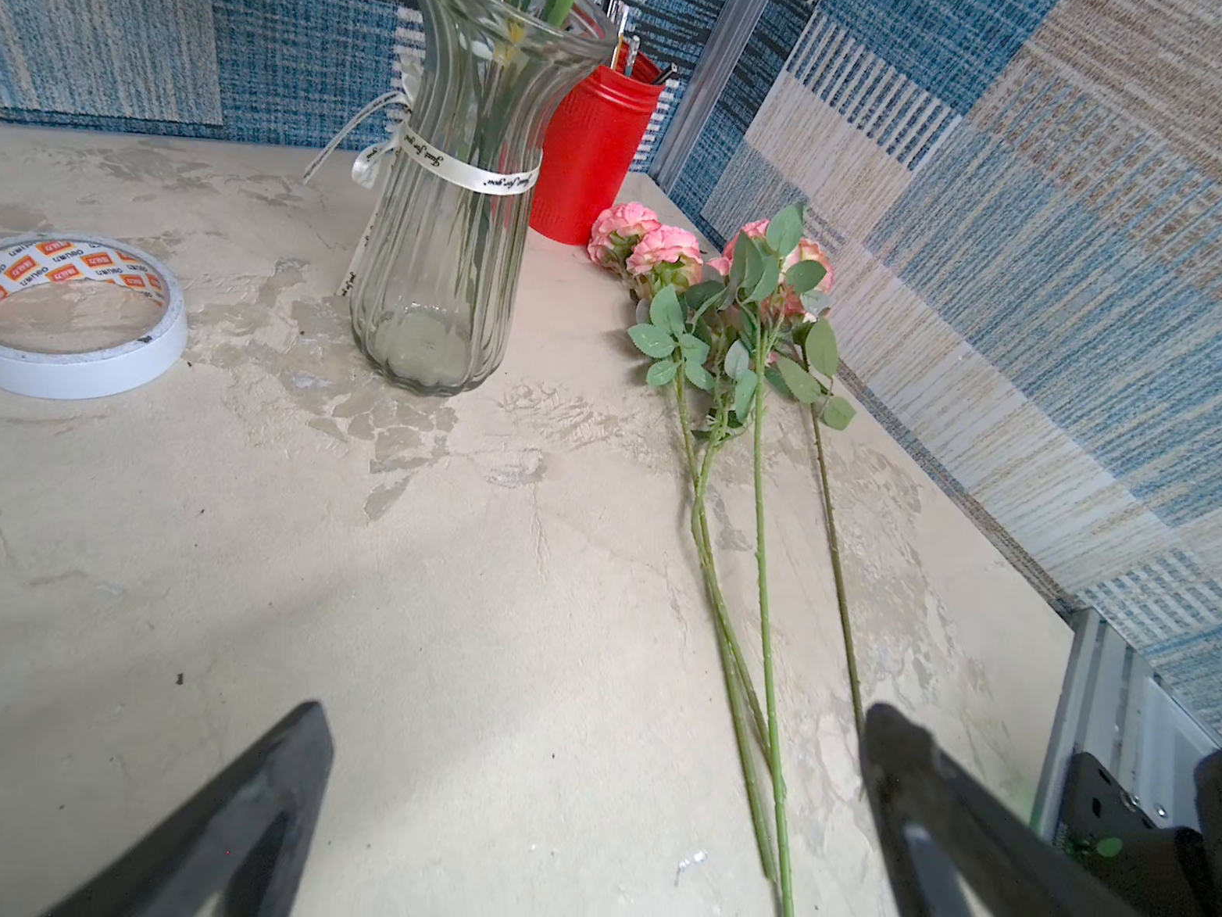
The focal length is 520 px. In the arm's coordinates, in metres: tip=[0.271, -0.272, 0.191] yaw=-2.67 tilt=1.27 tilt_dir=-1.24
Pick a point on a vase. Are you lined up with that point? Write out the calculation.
Vase: at (433, 274)
Spot straight below the gripper: (428, 868)
Gap right in the image ≈ -0.065 m
Gap up in the image ≈ 0.233 m
Image right, in the arm's axes = (cos(yaw), sin(yaw)) = (cos(-2.67), sin(-2.67)) = (-0.891, -0.454)
Image up, in the arm's axes = (-sin(yaw), cos(yaw)) = (0.454, -0.891)
Move = gap right × image right + gap up × image up = -0.065 × (-0.891, -0.454) + 0.233 × (0.454, -0.891) = (0.164, -0.178) m
New position = tip + move = (0.271, -0.272) + (0.164, -0.178) = (0.435, -0.450) m
Length of the move = √(0.164² + (-0.178)²) = 0.242 m
Lined up (within 0.02 m)? 0.242 ≥ 0.02, so no
